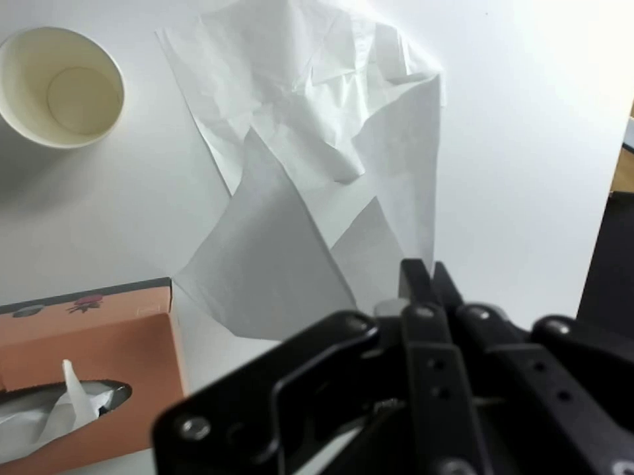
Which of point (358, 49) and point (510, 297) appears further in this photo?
point (510, 297)

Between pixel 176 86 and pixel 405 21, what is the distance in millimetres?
262

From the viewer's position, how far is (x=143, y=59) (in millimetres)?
474

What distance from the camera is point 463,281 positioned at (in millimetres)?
622

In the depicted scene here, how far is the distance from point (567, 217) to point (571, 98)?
6.20 inches

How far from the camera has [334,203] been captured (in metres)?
0.553

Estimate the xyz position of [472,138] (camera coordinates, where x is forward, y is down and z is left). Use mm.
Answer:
(589, -122, -192)

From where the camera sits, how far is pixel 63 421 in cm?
34.8

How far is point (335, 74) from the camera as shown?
513 mm

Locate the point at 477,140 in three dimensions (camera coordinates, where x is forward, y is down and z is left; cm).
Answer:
(59.2, -12.1, -19.9)

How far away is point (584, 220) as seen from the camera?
0.662 meters

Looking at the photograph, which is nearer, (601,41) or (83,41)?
(83,41)

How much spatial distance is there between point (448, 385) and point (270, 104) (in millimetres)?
456

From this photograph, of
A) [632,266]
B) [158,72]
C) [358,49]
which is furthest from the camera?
[632,266]

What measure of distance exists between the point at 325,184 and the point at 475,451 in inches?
19.00

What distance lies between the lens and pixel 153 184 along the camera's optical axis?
0.496 metres

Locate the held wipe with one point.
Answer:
(268, 264)

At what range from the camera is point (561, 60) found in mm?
606
